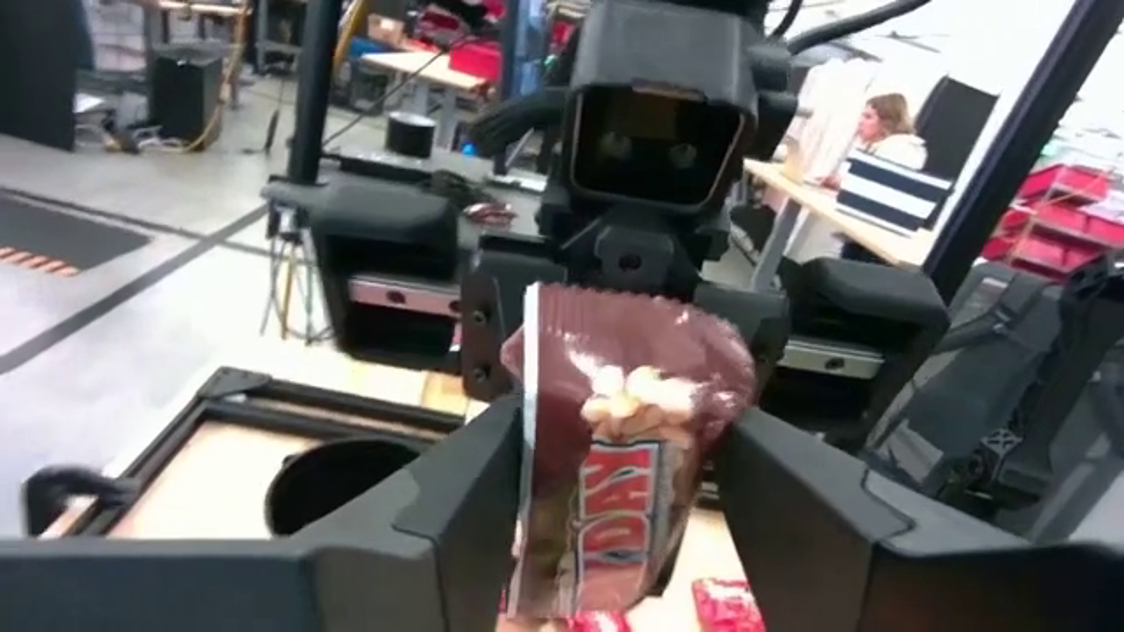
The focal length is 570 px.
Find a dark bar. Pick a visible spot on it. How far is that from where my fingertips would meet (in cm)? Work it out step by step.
Where the fingertips would meet: pixel (619, 421), depth ≈ 11.0 cm
Dark bar: pixel (980, 199), depth ≈ 54.8 cm
Forward = object depth - fingertip depth = 54.8 - 11.0 = 43.8 cm
Right of the fingertips ≈ 39.3 cm
Down from the fingertips ≈ -13.8 cm
Total distance = sqrt(forward^2 + right^2 + down^2) = sqrt(43.8^2 + 39.3^2 + (-13.8)^2) = 60.4 cm
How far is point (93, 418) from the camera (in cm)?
166.1
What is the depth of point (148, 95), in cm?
366.9
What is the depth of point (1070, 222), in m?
4.684
